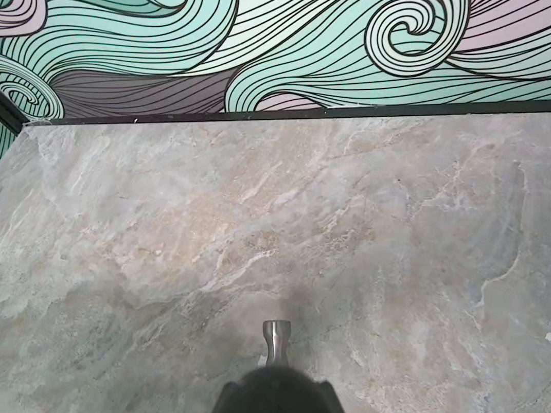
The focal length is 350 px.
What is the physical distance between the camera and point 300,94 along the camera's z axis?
52.0 centimetres

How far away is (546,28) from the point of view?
15.43 inches

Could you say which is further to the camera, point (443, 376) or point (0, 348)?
point (0, 348)

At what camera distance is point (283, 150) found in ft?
1.571

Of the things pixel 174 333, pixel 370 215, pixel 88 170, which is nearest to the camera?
pixel 174 333

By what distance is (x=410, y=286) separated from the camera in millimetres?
346

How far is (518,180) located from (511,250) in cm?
8.3

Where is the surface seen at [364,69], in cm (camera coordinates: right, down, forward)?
(12.1, -17.4, 47.2)

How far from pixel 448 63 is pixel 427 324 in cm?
30.8

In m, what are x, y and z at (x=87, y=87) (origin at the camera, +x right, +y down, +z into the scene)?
(-0.325, -0.193, 0.593)

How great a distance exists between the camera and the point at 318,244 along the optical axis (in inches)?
15.47

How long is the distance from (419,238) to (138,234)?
34.5 centimetres

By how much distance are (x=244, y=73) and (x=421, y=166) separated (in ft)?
0.910

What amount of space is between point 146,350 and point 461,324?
31.3 cm

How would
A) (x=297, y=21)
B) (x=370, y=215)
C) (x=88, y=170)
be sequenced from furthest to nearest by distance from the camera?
(x=88, y=170) → (x=297, y=21) → (x=370, y=215)

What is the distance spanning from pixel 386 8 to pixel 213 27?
22.1 cm

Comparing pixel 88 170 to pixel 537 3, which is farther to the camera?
pixel 88 170

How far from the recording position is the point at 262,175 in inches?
18.32

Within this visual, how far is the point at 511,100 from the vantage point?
1.520ft

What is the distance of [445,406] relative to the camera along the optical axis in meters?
0.288

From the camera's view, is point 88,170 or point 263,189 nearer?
point 263,189

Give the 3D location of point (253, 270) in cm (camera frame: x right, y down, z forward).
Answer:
(-2.5, 6.7, 39.1)

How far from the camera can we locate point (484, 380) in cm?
29.3
